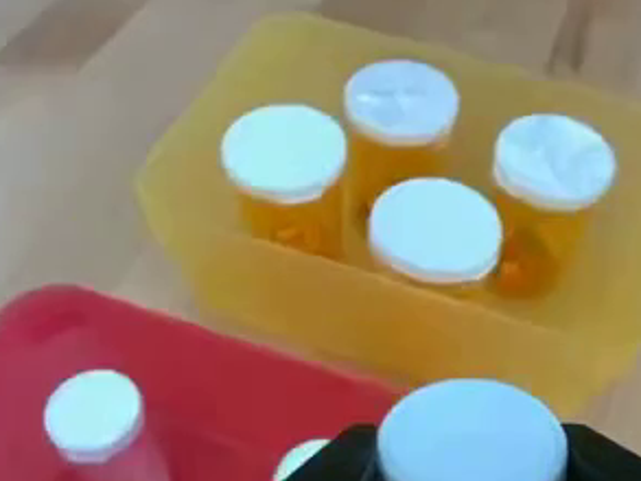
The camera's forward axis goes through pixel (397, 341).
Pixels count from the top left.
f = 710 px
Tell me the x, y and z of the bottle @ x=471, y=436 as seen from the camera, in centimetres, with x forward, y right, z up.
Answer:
10.1, 1.1, -1.3
